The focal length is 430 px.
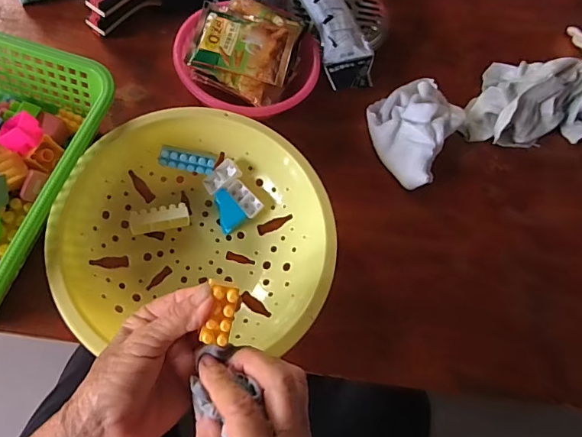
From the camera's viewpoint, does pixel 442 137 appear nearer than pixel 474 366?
No

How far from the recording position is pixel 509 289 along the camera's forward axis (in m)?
0.480

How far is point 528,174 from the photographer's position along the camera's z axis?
0.553m

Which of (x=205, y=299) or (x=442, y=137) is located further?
(x=442, y=137)

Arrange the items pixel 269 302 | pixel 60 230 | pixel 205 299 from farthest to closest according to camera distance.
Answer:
pixel 269 302 > pixel 60 230 > pixel 205 299

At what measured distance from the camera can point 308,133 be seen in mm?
524

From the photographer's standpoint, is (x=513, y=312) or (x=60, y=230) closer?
(x=60, y=230)

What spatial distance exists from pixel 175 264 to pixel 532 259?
36.4 centimetres

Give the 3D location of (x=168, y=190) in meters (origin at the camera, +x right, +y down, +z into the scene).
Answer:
(-0.134, -0.031, 0.454)

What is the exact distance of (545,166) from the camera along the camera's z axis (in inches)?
22.23

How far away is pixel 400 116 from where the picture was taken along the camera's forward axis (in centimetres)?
52.8

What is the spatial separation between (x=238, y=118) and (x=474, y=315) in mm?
306

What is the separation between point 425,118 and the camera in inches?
19.66

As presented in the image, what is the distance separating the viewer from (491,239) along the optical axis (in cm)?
49.4

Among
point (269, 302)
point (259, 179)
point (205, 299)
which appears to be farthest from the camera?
point (259, 179)

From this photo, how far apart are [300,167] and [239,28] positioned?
18.7 cm

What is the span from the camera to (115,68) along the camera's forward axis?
0.498m

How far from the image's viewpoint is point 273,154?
445 mm

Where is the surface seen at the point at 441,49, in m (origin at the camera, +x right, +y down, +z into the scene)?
(0.206, -0.236, 0.605)

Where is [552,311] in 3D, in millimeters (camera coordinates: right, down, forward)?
(248, 85, 472)

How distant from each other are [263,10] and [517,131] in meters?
0.334

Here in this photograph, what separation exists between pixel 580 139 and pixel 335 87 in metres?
0.315

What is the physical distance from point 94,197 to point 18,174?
7.6cm
